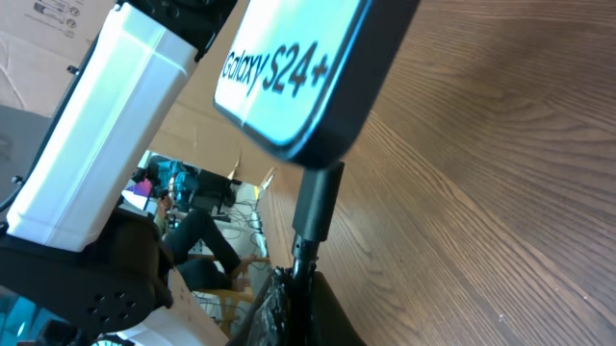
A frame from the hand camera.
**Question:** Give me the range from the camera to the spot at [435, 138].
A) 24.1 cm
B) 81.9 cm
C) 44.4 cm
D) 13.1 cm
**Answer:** C) 44.4 cm

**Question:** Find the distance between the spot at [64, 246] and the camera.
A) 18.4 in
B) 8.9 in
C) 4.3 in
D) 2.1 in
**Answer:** B) 8.9 in

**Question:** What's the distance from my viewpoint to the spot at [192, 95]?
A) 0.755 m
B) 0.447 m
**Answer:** A) 0.755 m

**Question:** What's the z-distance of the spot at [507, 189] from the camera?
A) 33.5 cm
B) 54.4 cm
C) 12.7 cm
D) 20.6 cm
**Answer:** A) 33.5 cm

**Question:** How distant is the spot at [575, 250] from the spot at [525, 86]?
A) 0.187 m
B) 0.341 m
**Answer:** A) 0.187 m

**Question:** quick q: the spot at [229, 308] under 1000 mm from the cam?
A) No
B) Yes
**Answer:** A) No

